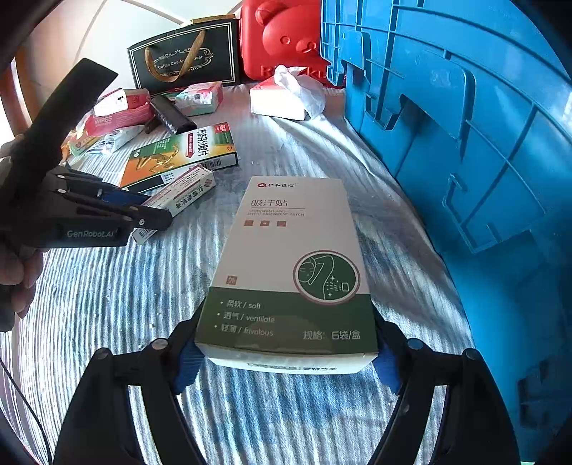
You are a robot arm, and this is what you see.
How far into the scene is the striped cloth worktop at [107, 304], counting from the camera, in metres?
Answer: Roughly 0.141 metres.
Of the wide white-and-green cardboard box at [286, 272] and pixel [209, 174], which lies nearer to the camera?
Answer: Closer: the wide white-and-green cardboard box at [286, 272]
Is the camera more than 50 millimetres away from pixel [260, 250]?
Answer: Yes.
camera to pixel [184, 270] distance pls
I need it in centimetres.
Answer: Roughly 16.4 centimetres.
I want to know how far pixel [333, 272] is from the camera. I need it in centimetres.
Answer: Around 10.5 centimetres.
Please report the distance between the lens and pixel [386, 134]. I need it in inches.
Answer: Looks like 8.4 inches.
